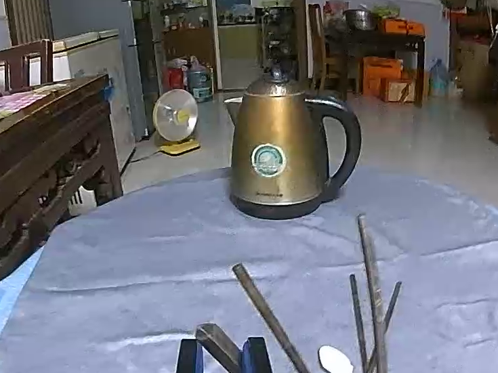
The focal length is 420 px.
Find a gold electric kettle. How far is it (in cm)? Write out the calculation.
Location: (280, 178)
Endpoints: (290, 79), (299, 216)
Size in pixels = √((299 - 290)² + (216 - 79)²) = 137 px
Actual size ≈ 21.8 cm
Distance from the camera = focal length × actual size / size in pixels = 420 × 21.8 / 137 = 66.8 cm
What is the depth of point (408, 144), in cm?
270.5
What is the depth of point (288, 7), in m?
4.22
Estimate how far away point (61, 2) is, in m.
2.52
